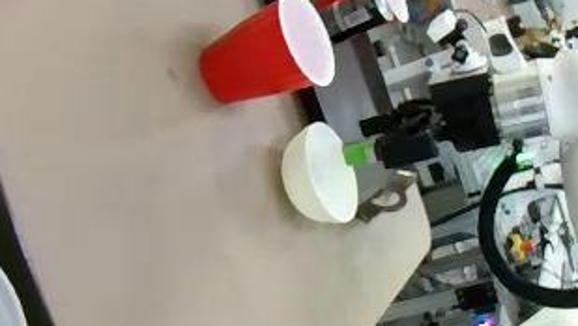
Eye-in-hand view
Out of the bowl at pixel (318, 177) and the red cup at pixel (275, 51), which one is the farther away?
My answer is the bowl.

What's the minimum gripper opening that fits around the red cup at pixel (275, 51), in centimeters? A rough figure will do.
Something like 8 cm.

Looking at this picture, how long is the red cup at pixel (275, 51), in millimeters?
About 129 mm, I think.

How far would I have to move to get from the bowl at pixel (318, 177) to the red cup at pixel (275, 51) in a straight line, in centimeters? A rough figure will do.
approx 19 cm

